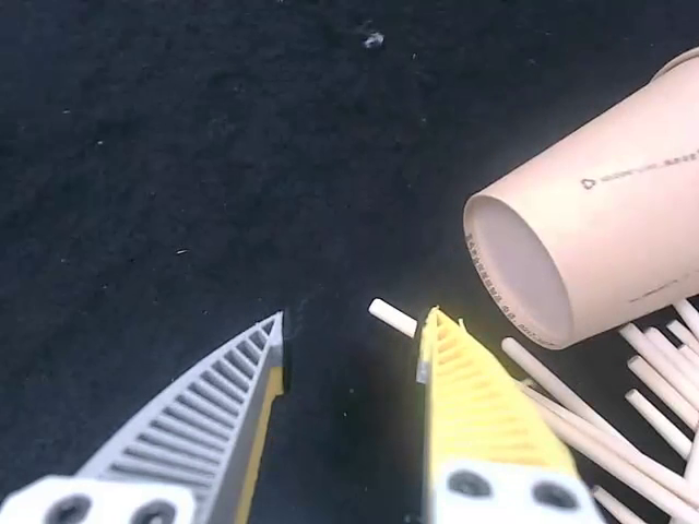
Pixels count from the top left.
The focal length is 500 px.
quick q: point (643, 423) farther from cam than point (113, 105)?
Answer: no
